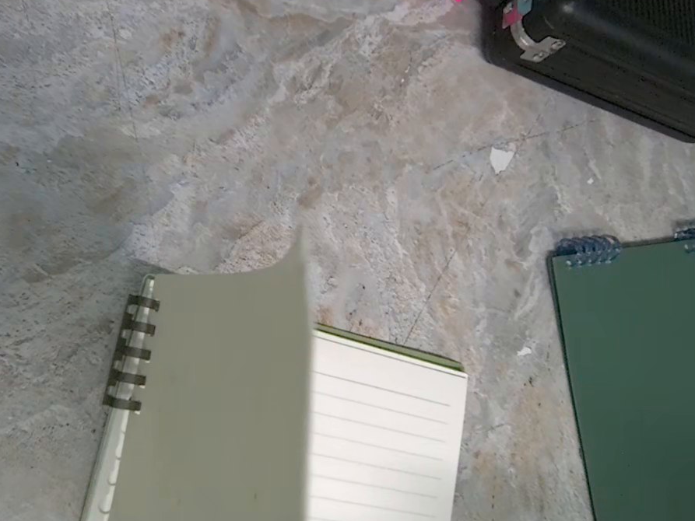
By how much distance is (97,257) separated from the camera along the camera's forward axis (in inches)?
8.56

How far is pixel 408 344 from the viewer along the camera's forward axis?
291 millimetres

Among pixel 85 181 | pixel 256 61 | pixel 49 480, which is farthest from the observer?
pixel 256 61

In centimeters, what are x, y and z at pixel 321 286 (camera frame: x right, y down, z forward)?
(-1.5, 1.3, 27.0)

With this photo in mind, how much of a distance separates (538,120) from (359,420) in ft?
0.737

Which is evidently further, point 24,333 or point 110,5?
point 110,5

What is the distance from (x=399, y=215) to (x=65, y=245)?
0.570 ft

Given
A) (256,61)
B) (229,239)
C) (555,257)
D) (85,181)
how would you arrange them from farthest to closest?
(555,257), (256,61), (229,239), (85,181)

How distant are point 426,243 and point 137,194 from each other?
160mm

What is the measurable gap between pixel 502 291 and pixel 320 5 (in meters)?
0.189

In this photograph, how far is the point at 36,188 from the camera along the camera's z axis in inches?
8.26

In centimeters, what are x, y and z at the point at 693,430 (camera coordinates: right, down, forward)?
(23.5, 11.0, 39.0)

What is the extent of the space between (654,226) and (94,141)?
38.1cm

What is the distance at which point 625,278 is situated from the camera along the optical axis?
0.380 m

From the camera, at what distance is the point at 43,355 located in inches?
7.92

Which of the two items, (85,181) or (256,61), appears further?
(256,61)

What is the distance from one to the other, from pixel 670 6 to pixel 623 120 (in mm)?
82

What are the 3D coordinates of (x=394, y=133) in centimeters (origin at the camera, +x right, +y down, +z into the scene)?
(2.5, -6.8, 30.7)

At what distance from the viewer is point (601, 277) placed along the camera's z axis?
0.369 metres

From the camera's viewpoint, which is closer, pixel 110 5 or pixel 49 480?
pixel 49 480

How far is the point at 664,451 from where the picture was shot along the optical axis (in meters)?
0.372

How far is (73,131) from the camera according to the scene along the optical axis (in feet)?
0.724

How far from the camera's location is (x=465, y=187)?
327 mm
